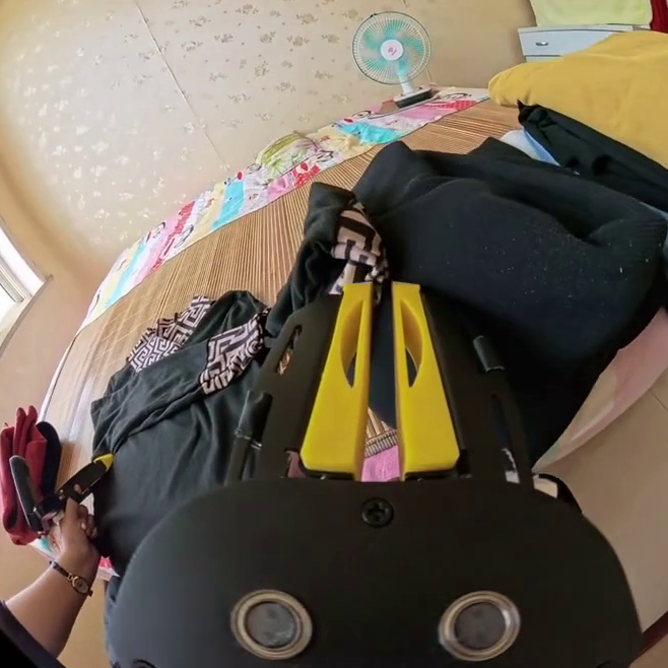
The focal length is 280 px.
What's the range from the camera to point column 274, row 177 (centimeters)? 120.5 centimeters
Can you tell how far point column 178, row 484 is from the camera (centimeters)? 35.7 centimeters
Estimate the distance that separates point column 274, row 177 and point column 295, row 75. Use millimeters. 757 millimeters
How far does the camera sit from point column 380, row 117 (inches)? 46.9 inches
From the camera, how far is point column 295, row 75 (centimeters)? 122.9 centimeters
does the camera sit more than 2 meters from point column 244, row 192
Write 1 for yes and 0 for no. 0
